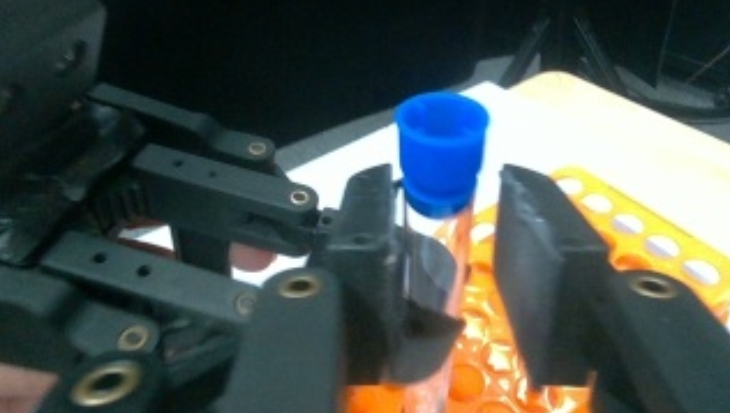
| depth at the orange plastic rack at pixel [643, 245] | 0.265 m |
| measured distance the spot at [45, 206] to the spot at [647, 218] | 0.282 m |
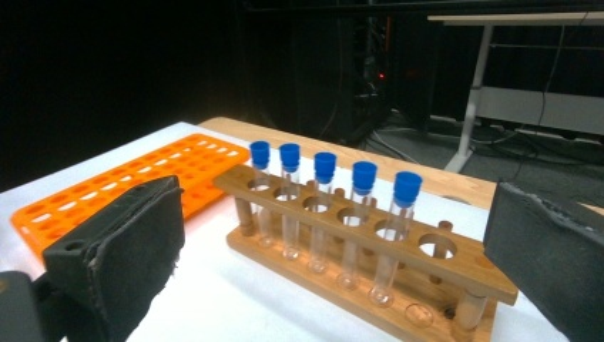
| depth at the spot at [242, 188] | 0.268 m |
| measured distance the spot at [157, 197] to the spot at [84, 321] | 0.030 m |
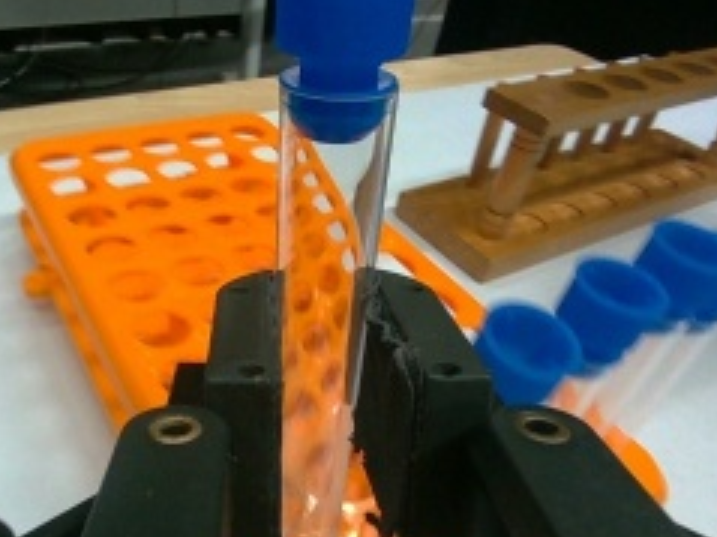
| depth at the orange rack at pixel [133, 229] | 0.231 m |
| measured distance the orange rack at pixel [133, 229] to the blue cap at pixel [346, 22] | 0.187 m |
